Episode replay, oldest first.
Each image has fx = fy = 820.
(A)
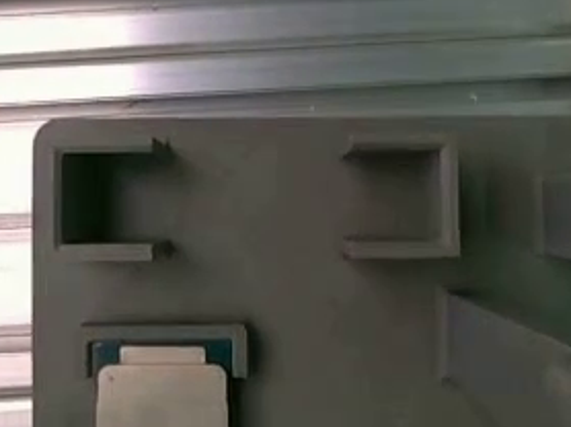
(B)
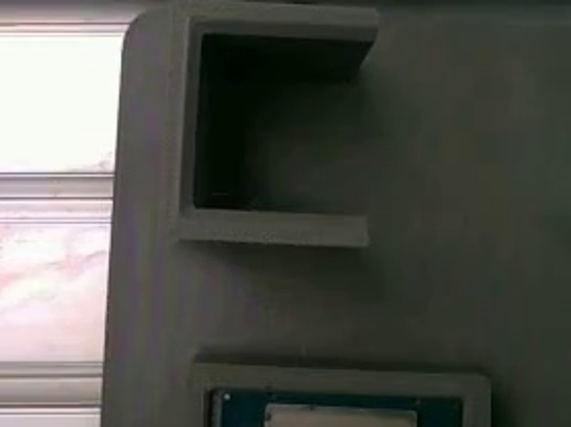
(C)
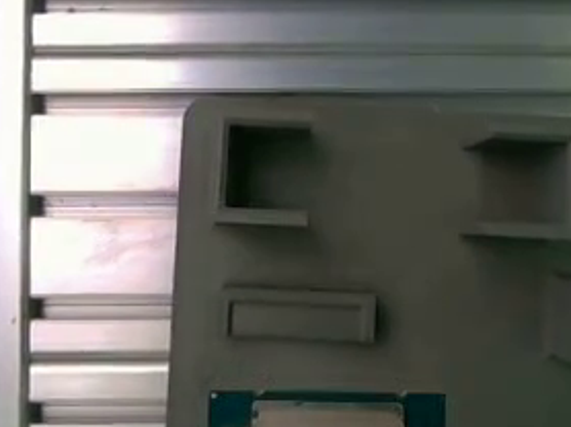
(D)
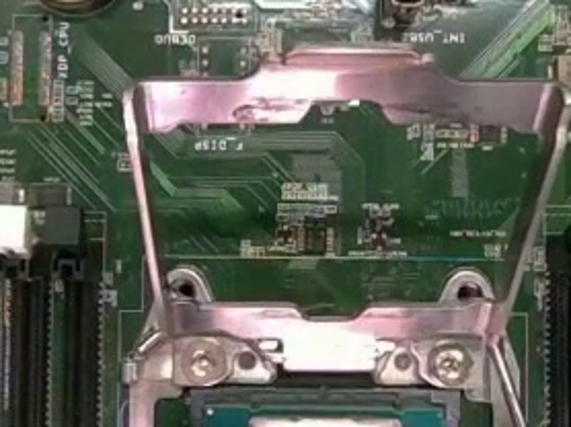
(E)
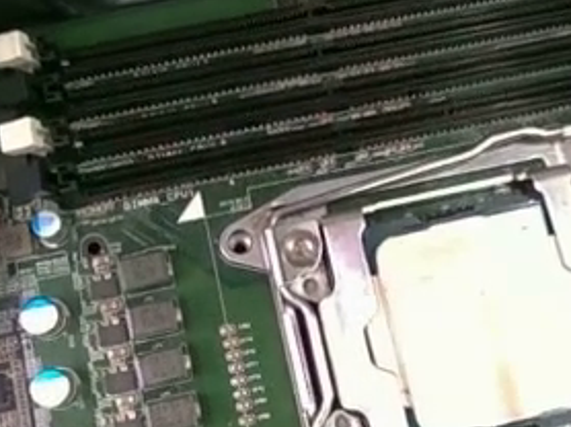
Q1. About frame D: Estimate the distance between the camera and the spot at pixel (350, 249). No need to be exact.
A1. 162 mm

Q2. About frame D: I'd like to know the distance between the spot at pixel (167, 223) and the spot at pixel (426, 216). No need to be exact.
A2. 51 mm

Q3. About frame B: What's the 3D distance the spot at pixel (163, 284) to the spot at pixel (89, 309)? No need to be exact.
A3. 19 mm

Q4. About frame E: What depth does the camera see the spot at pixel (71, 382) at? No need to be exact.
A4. 170 mm

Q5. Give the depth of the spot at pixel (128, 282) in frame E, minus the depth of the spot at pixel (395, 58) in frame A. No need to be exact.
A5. -120 mm

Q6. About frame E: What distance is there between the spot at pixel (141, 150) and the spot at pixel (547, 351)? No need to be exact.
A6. 99 mm

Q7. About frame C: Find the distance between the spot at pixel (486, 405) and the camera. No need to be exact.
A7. 315 mm

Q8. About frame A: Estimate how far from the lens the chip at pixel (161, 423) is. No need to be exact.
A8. 271 mm

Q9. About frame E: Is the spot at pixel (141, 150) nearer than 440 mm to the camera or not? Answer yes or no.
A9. yes

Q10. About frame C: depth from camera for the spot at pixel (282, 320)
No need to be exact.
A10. 302 mm

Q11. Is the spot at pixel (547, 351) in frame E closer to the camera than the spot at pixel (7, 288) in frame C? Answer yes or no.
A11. yes

